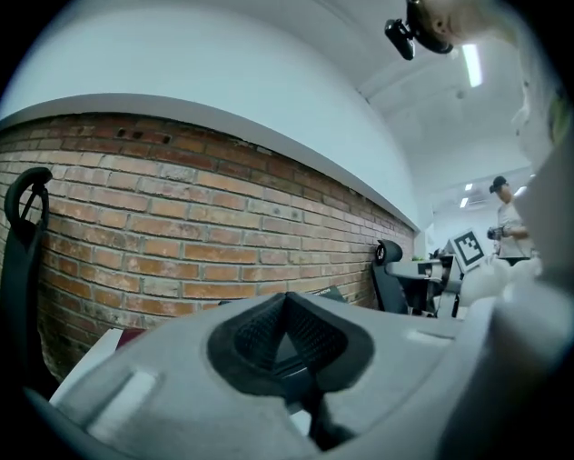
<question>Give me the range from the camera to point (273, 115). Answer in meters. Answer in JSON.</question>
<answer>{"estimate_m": 0.387}</answer>
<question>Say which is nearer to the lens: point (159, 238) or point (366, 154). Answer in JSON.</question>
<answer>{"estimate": "point (159, 238)"}</answer>
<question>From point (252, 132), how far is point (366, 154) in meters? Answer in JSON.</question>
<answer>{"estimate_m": 0.732}</answer>
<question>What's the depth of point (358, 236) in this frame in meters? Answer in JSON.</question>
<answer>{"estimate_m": 0.816}</answer>
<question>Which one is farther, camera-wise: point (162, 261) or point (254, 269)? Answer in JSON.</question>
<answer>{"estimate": "point (254, 269)"}</answer>
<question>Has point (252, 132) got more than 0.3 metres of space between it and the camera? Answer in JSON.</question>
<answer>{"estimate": true}</answer>
